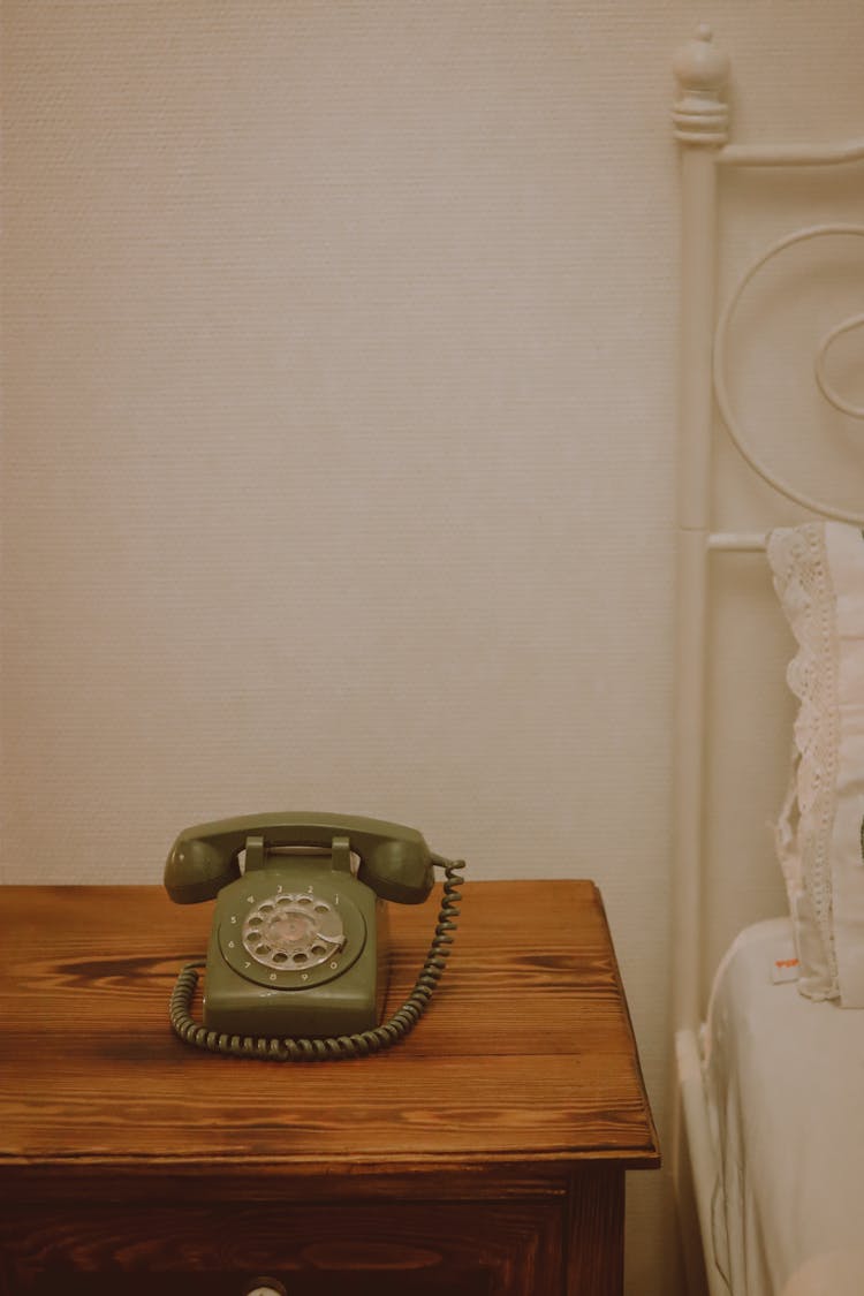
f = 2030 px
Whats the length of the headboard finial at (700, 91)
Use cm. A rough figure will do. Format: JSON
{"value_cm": 11}
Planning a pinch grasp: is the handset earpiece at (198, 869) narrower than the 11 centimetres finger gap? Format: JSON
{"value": true}
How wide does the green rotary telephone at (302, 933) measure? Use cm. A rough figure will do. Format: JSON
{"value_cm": 22}
